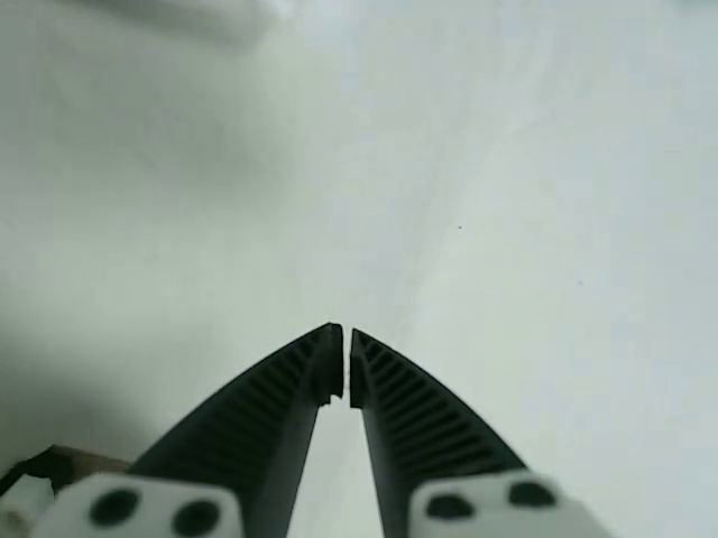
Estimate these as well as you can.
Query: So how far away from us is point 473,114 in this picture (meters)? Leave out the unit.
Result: 0.173
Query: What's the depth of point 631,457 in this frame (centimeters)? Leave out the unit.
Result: 22.1
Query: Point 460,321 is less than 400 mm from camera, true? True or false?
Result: true
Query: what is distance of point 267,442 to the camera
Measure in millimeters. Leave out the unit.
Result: 90
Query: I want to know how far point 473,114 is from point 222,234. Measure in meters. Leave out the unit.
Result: 0.095
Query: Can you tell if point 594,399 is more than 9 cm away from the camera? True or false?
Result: true
